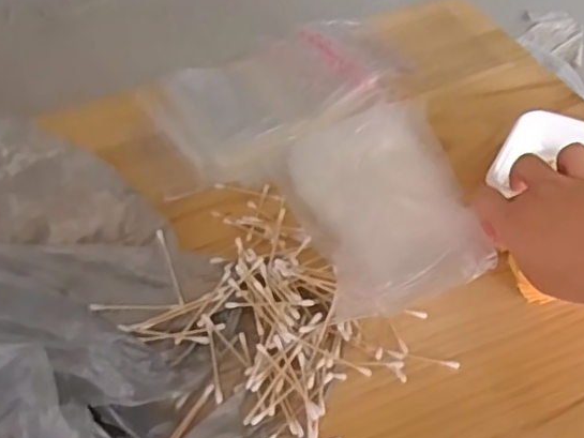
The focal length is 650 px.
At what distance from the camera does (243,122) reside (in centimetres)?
66.2

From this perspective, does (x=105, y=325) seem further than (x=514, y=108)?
No

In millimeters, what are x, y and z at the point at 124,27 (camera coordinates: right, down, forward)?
(-426, -492, 1687)

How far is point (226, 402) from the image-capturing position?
18.80 inches

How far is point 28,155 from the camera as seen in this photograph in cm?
57.3

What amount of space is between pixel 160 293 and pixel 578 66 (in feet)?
4.023

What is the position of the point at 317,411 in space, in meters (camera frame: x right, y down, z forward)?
(0.019, 0.136, 0.459)

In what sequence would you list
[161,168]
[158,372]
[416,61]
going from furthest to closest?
1. [416,61]
2. [161,168]
3. [158,372]

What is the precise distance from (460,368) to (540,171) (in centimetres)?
15.8

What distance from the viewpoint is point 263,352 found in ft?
1.598

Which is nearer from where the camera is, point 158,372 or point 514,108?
point 158,372

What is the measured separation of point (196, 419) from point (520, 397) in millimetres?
232

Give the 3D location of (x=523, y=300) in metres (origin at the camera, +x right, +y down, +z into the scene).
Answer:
(0.185, 0.065, 0.511)

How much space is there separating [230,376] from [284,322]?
0.056m

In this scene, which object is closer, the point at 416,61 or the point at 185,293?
the point at 185,293

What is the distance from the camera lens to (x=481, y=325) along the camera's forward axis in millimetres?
500

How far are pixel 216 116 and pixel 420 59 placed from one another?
236mm

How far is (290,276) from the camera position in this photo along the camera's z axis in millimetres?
517

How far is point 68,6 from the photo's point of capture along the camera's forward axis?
1742 millimetres

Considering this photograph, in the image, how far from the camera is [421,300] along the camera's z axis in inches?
20.23

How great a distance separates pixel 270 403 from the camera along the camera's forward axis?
0.474 m

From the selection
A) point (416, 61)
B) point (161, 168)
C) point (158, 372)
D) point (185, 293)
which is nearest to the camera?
point (158, 372)
